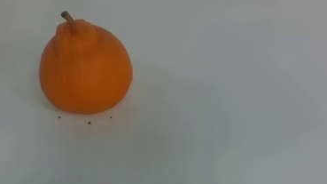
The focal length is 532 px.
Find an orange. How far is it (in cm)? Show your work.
Position in the image: (84, 70)
Endpoints: (44, 50), (127, 91)
Size in pixels = sqrt((127 - 44)^2 + (91 - 50)^2) = 93 px
Physical size ≈ 8.1 cm
Distance = focal length * physical size / size in pixels = 532 * 8.1 / 93 = 46.3 cm
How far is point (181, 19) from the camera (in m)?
0.58
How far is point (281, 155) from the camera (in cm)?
46.2
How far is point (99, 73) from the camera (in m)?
0.45
